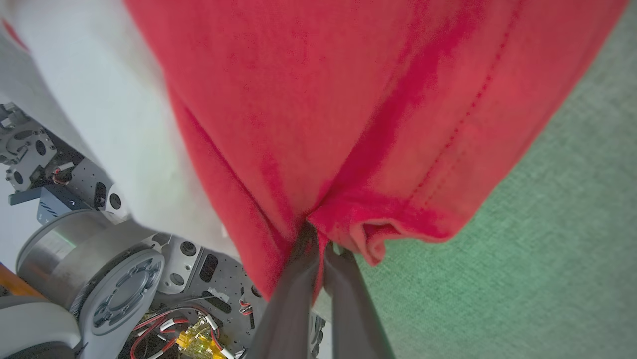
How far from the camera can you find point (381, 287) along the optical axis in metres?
0.120

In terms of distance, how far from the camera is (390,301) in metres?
0.119

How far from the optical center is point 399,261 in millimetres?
114

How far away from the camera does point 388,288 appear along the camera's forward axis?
118 mm

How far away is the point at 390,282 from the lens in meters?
0.117
